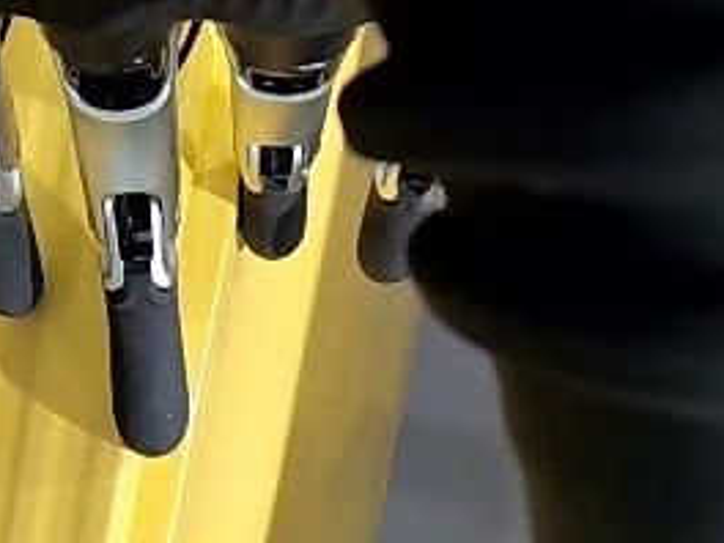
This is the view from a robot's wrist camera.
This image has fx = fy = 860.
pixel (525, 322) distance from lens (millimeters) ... 63
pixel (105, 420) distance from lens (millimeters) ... 155
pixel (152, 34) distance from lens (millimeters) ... 108
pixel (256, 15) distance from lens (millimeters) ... 101
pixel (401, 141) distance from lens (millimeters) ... 67
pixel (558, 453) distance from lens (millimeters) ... 65
